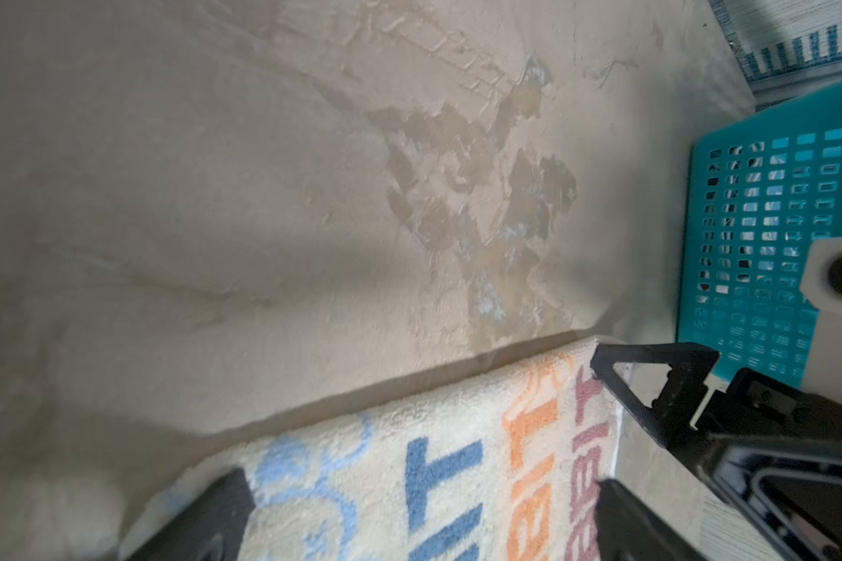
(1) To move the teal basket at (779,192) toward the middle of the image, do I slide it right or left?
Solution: left
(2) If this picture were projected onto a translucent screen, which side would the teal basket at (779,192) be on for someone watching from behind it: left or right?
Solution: left
